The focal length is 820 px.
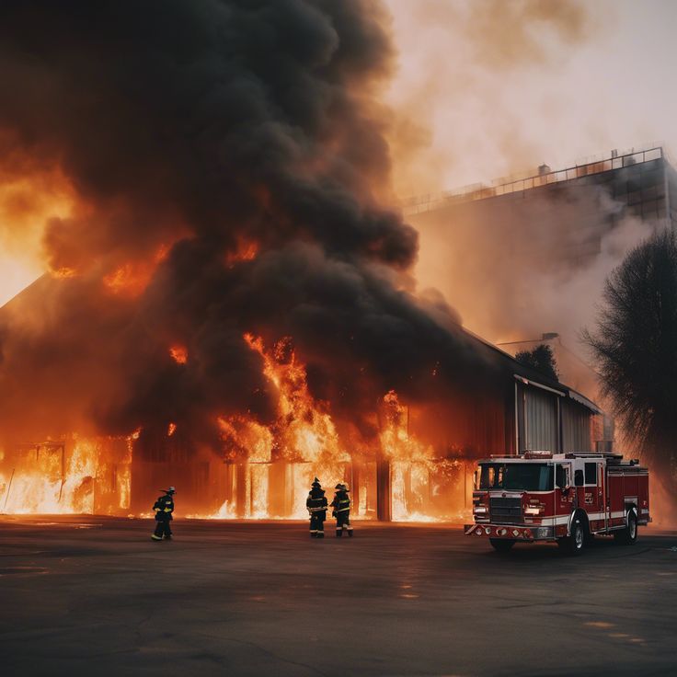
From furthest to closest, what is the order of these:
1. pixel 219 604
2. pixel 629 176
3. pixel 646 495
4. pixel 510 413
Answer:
pixel 629 176
pixel 510 413
pixel 646 495
pixel 219 604

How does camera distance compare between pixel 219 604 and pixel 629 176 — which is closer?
pixel 219 604

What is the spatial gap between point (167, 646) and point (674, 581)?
8098mm

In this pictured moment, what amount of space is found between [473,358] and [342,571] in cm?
1551

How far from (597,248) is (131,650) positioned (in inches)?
2027

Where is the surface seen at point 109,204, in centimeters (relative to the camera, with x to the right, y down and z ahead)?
(-937, -548, 3362)

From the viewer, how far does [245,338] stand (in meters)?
29.5

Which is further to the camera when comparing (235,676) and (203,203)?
(203,203)

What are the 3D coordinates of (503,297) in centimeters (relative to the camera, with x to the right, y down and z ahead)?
(1211, -300, 6019)

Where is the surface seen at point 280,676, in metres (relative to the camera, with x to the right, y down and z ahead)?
(-0.43, 2.51, 6.10)

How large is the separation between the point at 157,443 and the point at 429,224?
3894 centimetres

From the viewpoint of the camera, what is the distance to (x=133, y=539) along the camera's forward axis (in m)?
19.7

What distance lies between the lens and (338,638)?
24.6 ft

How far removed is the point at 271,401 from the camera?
1115 inches

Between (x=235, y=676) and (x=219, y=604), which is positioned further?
(x=219, y=604)

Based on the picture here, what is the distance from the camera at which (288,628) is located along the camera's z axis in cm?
796

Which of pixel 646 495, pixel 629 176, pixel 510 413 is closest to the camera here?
pixel 646 495

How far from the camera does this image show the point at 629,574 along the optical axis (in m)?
13.0

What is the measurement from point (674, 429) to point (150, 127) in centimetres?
2304

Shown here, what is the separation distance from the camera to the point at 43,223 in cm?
3553

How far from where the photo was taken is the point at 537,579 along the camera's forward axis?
12297mm

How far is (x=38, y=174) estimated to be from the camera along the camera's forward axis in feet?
110

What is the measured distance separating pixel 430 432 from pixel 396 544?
9.97 meters
